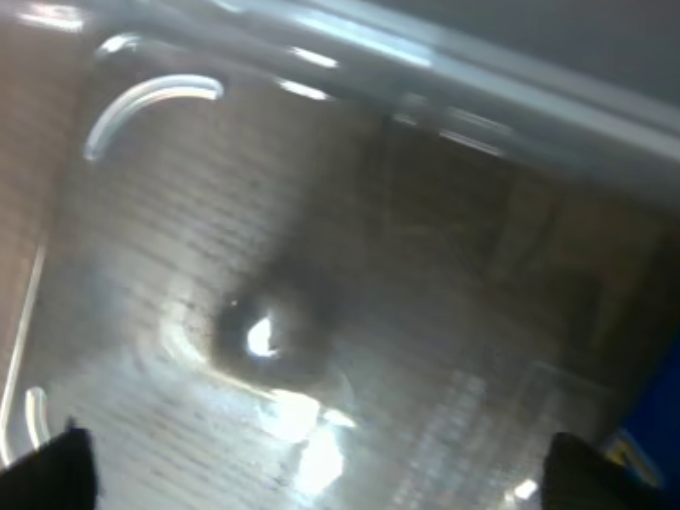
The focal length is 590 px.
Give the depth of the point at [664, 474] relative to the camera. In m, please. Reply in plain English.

Looking through the camera, the point at [664, 474] is about 0.094 m away.

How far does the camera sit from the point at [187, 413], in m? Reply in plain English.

The distance between the lens and the point at [187, 413] is 0.125 m.

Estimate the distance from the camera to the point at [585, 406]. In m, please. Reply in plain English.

From the lens, the point at [585, 406] is about 0.111 m away.

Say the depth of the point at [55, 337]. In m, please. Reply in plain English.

From the viewpoint of this photo, the point at [55, 337] is 0.126 m away.

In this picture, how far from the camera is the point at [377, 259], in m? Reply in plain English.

The scene depth at the point at [377, 259] is 0.112 m.

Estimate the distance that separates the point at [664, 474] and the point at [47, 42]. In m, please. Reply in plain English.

A string stretched from the point at [664, 474] to the point at [47, 42] would measure 0.134 m.

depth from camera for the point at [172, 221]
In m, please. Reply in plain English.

In this image, the depth of the point at [172, 221] is roughly 0.116 m.

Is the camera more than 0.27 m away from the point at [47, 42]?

No

